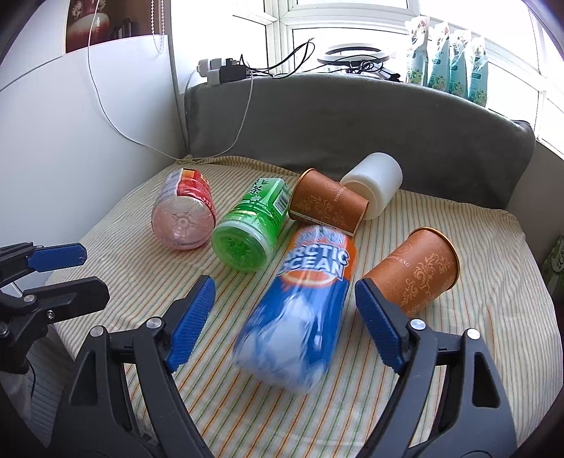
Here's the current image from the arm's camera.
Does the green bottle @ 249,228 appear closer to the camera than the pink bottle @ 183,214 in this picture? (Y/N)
Y
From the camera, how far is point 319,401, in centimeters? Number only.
12.1
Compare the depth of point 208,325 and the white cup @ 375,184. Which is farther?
white cup @ 375,184
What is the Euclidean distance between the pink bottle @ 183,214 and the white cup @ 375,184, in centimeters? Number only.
23.4
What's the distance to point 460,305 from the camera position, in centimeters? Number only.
16.4
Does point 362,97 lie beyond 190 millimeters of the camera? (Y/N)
Y
